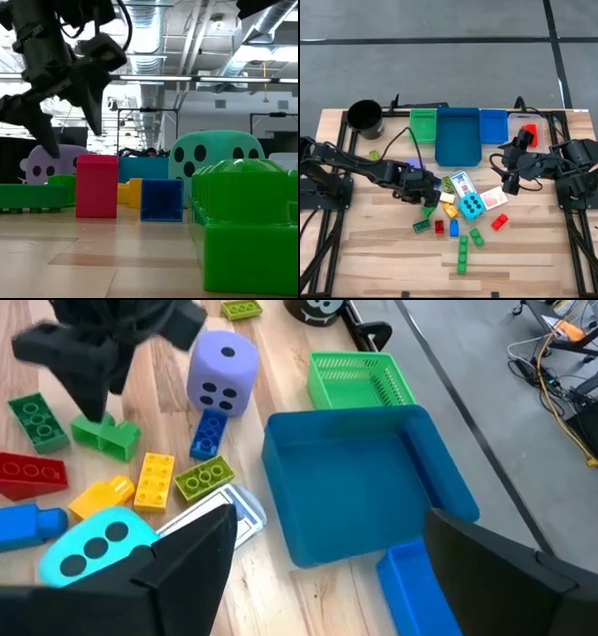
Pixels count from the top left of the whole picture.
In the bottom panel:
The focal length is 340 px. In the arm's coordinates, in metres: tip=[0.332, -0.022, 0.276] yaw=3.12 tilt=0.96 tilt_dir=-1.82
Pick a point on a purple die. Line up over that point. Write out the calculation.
Purple die: pixel (223, 370)
Going straight down, the gripper lands at: (222, 623)
Offset right in the image ~ -0.042 m
Offset up in the image ~ 0.259 m
Image right, in the arm's axes = (cos(yaw), sin(yaw)) = (cos(3.12), sin(3.12)) = (-1.000, 0.022)
Image up, in the arm's axes = (-sin(yaw), cos(yaw)) = (-0.022, -1.000)
Move = offset right * image right + offset up * image up = -0.042 * (-1.000, 0.022) + 0.259 * (-0.022, -1.000) = (0.036, -0.260) m
New position = tip + move = (0.332, -0.022) + (0.036, -0.260) = (0.368, -0.282) m
Length of the move = sqrt(0.036**2 + (-0.260)**2) = 0.262 m
Lined up already (within 0.02 m)? 0.262 >= 0.02, so no
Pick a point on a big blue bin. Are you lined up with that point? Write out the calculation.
Big blue bin: pixel (356, 486)
Going straight down, the gripper lands at: (222, 623)
Offset right in the image ~ 0.165 m
Offset up in the image ~ 0.184 m
Image right, in the arm's axes = (cos(yaw), sin(yaw)) = (cos(3.12), sin(3.12)) = (-1.000, 0.022)
Image up, in the arm's axes = (-sin(yaw), cos(yaw)) = (-0.022, -1.000)
Move = offset right * image right + offset up * image up = 0.165 * (-1.000, 0.022) + 0.184 * (-0.022, -1.000) = (-0.169, -0.180) m
New position = tip + move = (0.332, -0.022) + (-0.169, -0.180) = (0.163, -0.202) m
Length of the move = sqrt((-0.169)**2 + (-0.180)**2) = 0.247 m
Lined up (within 0.02 m)? 0.247 >= 0.02, so no
